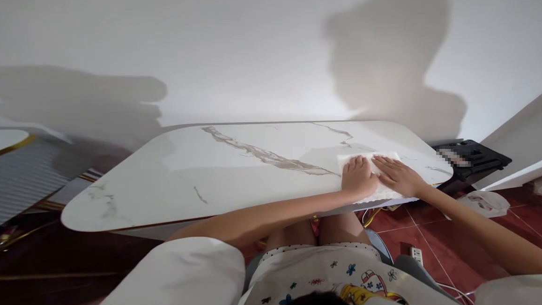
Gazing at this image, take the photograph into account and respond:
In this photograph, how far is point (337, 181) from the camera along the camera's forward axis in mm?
322

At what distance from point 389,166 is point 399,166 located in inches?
1.04

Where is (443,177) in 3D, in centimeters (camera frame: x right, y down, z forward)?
(42.0, 8.4, 24.2)

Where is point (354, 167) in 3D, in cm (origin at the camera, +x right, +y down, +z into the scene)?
(17.6, 4.4, 30.3)

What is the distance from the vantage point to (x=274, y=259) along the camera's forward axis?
431 mm

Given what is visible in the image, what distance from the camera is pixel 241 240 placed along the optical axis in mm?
223

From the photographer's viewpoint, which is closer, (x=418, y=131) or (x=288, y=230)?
(x=288, y=230)

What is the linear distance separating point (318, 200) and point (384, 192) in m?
0.147

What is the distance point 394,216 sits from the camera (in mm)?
885

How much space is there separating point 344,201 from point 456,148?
904 millimetres

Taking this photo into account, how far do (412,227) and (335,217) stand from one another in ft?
2.976

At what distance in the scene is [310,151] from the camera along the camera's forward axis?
0.438m

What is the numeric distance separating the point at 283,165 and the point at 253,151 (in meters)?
0.116

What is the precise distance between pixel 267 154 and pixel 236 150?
89mm

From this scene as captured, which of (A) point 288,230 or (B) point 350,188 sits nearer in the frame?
(B) point 350,188

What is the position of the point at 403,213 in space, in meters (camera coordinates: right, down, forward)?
(0.977, 0.664, 0.865)

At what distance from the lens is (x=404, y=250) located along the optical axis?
672 mm

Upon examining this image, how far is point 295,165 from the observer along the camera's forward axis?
40.2cm

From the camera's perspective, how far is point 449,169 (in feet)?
0.828

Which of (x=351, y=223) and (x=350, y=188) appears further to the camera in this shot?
(x=351, y=223)

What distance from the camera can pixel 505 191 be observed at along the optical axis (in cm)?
69.4
